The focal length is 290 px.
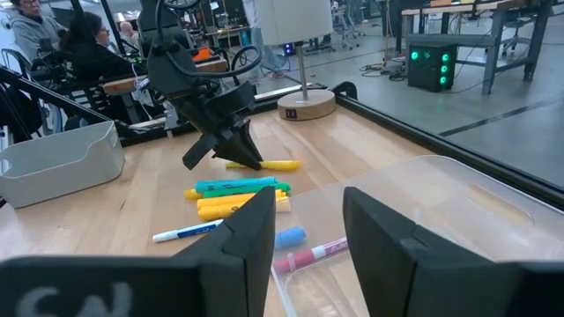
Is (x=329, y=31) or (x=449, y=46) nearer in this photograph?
(x=329, y=31)

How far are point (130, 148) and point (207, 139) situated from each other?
0.39 m

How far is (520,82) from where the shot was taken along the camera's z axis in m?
3.01

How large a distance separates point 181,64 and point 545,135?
8.619 ft

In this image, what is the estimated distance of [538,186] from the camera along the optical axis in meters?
0.33

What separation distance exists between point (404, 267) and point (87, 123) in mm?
892

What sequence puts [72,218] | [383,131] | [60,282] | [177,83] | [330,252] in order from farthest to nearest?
[383,131], [72,218], [177,83], [330,252], [60,282]

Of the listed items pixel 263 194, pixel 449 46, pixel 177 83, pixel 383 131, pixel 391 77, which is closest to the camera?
pixel 263 194

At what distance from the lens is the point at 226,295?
0.05 metres

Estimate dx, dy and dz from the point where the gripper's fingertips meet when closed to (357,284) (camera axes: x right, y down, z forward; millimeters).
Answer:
(60, 98, 149)

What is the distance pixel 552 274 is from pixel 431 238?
34 mm

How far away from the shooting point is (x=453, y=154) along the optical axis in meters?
0.43

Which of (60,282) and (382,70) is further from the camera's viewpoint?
(382,70)

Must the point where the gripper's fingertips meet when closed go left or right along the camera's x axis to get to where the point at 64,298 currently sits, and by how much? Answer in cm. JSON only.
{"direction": "left", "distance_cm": 3.8}

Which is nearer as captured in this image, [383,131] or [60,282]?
[60,282]

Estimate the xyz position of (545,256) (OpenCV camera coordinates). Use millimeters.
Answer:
(237, 89, 252)

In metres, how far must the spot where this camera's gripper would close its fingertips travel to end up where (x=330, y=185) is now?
0.30

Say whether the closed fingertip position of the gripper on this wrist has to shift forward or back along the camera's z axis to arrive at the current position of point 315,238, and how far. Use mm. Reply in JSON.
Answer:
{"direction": "forward", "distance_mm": 207}

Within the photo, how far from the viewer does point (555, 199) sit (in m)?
0.31

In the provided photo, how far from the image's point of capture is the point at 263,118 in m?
0.73

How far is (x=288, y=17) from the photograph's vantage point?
555mm

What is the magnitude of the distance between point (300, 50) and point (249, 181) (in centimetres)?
35.3

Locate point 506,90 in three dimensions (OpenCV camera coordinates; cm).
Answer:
(229.8, -67.2, 287.2)

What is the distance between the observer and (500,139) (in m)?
2.07

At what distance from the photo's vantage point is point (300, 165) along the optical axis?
0.47 m

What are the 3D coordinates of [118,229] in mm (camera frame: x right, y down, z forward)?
(-229, 104, 405)

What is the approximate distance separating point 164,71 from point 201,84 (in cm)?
5.0
